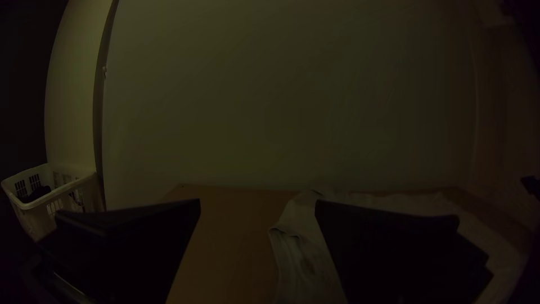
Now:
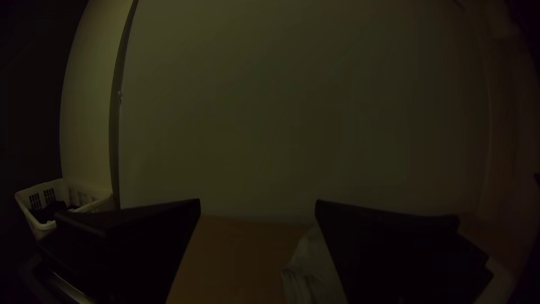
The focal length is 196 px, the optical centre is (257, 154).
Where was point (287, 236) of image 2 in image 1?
[273, 201]
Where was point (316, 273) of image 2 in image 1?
[306, 233]
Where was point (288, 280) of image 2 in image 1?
[277, 240]
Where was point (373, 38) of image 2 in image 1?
[355, 10]
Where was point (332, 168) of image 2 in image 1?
[316, 132]
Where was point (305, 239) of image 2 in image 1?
[292, 203]
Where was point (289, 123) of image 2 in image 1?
[272, 86]
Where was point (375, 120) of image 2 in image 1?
[358, 86]
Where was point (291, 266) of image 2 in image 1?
[279, 227]
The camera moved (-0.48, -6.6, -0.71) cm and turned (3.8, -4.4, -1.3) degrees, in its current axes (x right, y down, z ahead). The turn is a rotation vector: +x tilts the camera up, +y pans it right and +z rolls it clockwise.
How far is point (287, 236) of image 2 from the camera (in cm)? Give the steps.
Same point in image 1: (273, 201)
Lens distortion: too large to triangulate
Depth by eye ≈ 47.4 cm
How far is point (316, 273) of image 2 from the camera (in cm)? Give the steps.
Same point in image 1: (306, 233)
Lens distortion: too large to triangulate
Depth by eye ≈ 32.3 cm
